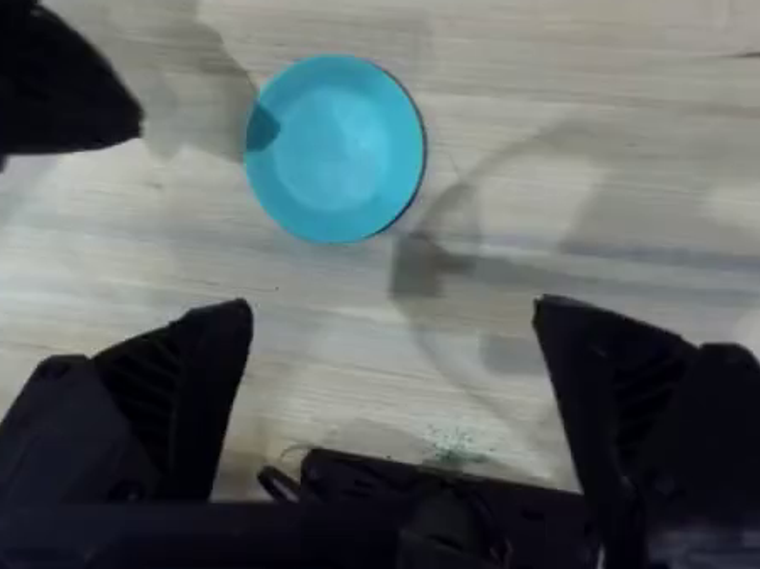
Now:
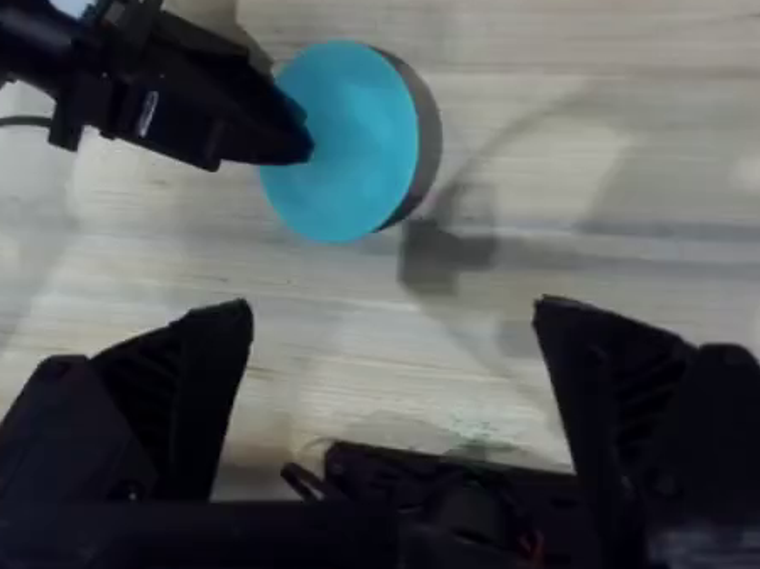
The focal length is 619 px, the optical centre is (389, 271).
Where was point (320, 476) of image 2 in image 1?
[297, 482]
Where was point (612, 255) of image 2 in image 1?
[591, 276]
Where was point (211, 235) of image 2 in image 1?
[201, 239]
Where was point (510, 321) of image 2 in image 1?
[495, 336]
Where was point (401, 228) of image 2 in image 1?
[392, 241]
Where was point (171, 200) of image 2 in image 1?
[164, 202]
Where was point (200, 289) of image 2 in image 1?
[186, 292]
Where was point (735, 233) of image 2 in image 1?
[708, 260]
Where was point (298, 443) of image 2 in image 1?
[275, 448]
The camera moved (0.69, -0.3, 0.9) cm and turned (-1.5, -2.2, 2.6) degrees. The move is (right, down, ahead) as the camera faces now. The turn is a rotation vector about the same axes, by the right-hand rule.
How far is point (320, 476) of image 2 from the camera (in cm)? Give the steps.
Match in image 1: (297, 482)
Lens distortion: small
Corrected for the turn = (297, 482) rotated by (1.5, 2.2, -2.6) degrees = (331, 466)
Disparity in x = 331 - 320 = 11 px
Pixels from centre = 331 - 389 = -58 px
Depth = (focal length * move right - pixels from centre * move ahead) / disparity = (619 * 0.69 - (-58) * 0.9) / 11 = (427.11 - (-52.2)) / 11 = 479.31 / 11 = 43.6 cm
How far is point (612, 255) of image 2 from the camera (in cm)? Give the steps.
Match in image 1: (591, 276)
Lens distortion: small
Corrected for the turn = (591, 276) rotated by (1.5, 2.2, -2.6) degrees = (617, 250)
Disparity in x = 617 - 612 = 5 px, too small to triangulate
Depth ~ 35.8 cm
